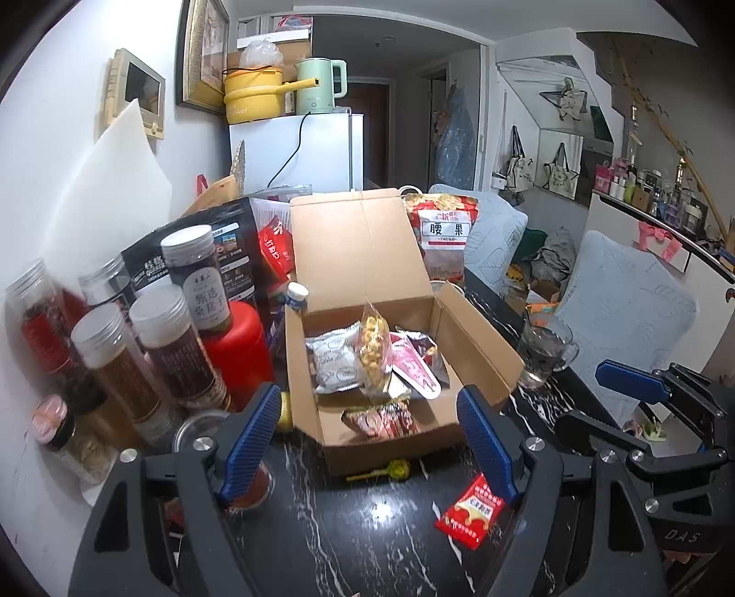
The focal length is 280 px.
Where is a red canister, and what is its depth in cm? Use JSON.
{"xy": [241, 355], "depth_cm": 30.9}
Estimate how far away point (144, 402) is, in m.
0.196
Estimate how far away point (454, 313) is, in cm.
43.9
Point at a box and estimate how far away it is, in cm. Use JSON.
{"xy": [356, 249], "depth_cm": 49.7}
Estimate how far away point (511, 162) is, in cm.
172.7
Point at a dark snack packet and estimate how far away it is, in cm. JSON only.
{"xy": [386, 421], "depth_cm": 32.2}
